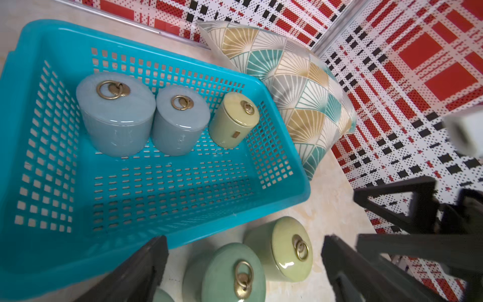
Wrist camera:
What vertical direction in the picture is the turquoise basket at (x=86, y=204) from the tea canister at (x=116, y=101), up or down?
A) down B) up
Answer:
A)
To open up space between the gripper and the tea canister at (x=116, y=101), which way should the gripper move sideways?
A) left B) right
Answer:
B)
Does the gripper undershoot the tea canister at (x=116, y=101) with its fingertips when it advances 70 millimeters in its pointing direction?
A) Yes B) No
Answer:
A)
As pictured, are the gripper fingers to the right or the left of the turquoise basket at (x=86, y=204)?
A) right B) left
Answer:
A)
